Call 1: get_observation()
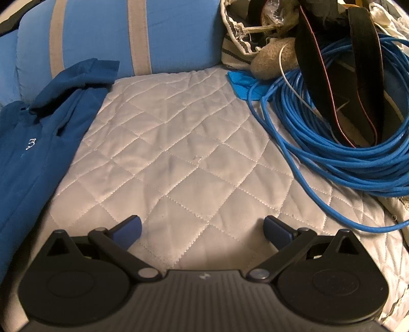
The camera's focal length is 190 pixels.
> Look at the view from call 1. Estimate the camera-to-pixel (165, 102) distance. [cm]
28.0 cm.
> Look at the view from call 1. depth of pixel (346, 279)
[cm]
Somewhere near 4.3 cm.
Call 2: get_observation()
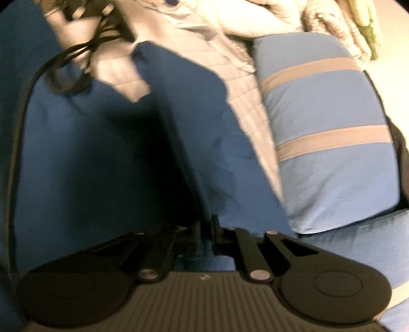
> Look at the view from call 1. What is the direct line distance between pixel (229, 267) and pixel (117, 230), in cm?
roughly 7.9 cm
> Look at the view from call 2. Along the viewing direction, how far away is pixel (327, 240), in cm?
The depth is 31.1 cm.
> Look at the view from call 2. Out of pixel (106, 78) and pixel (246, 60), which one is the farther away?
Pixel (246, 60) sits farther back.
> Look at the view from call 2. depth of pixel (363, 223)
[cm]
Roughly 28.5 cm from the viewpoint.
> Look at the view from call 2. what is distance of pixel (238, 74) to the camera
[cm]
It's roughly 45.9 cm from the lens.
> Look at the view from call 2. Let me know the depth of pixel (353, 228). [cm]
Roughly 29.2 cm from the viewpoint.
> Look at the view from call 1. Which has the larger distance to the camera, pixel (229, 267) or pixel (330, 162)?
Probably pixel (330, 162).
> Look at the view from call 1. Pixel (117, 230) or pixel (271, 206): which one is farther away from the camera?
Pixel (271, 206), by depth.
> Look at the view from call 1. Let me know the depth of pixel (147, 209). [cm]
Estimated at 15.5 cm.
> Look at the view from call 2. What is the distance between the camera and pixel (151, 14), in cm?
Approximately 28.4 cm.
